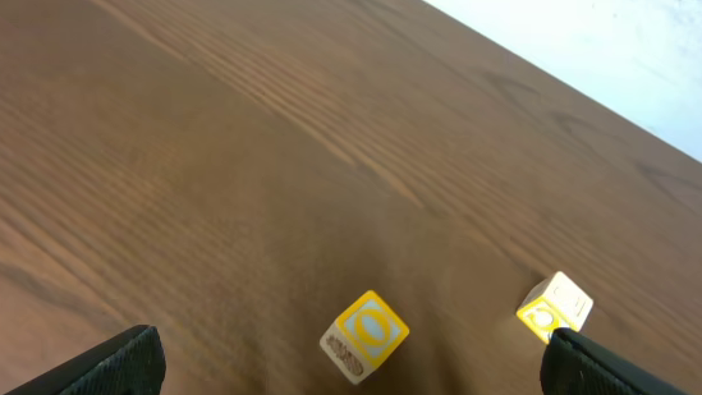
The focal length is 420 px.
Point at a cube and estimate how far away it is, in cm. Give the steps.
Pixel: (367, 331)
Opposite edges: (336, 363), (391, 309)
Apparent size = √((391 - 336)² + (363 - 309)²) = 77 px
Physical size ≈ 3.9 cm
Distance from the camera = focal length · physical size / apparent size = 420 · 3.9 / 77 = 21.3 cm
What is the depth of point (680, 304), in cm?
33.9
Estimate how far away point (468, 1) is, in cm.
56.1
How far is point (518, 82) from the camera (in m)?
0.491
